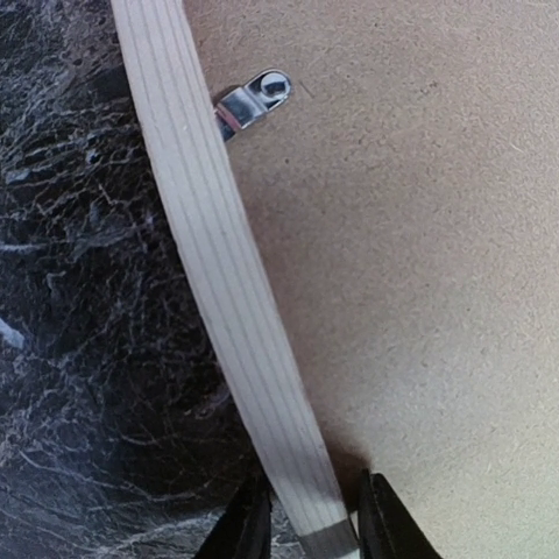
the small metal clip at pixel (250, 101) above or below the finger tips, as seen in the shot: Above.
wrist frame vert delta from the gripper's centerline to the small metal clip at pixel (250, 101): 9 centimetres up.
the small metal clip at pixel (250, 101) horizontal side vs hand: Left.
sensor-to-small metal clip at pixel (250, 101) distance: 8 centimetres.
